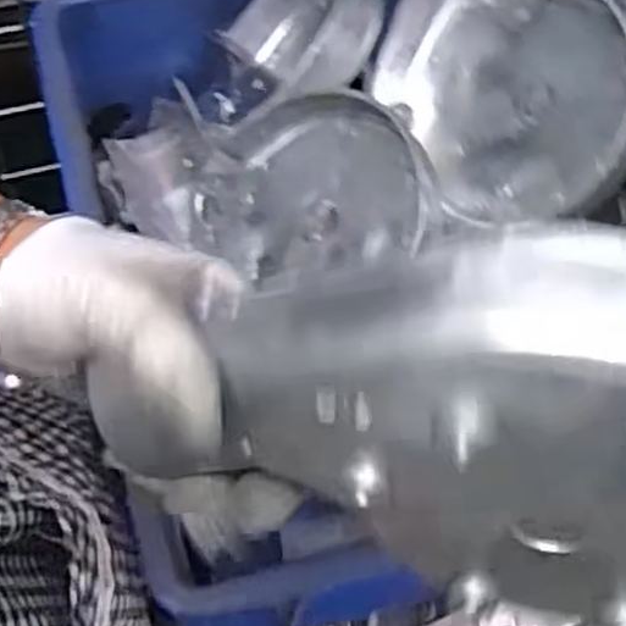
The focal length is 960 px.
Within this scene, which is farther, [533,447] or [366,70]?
[366,70]

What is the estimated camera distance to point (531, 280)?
22.4 centimetres

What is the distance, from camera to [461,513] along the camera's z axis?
27.4cm

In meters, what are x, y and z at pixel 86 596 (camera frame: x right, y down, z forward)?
(-0.093, 0.116, 0.394)

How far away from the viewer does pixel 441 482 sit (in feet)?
0.861

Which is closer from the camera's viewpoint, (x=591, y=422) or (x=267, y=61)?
(x=591, y=422)

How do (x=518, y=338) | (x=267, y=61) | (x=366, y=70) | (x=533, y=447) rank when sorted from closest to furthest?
(x=518, y=338)
(x=533, y=447)
(x=366, y=70)
(x=267, y=61)

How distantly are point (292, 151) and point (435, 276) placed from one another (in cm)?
31.3

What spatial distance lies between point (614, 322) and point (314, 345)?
7.1cm

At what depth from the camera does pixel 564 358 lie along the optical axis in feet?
0.705

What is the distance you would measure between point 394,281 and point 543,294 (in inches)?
1.39

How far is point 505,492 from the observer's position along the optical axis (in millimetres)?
260

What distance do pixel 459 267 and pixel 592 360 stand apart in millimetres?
36

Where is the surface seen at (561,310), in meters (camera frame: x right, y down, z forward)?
(0.055, -0.001, 0.220)

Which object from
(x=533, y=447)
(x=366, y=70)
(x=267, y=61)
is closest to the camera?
(x=533, y=447)

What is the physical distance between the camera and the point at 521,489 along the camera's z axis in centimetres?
25.8

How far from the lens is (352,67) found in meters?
0.528

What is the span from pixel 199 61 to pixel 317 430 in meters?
0.498

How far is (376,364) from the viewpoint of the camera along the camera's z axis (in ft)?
0.767

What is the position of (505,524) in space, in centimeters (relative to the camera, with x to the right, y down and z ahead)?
(5.2, 5.8, 27.5)

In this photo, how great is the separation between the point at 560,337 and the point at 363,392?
0.166ft

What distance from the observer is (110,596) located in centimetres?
41.6
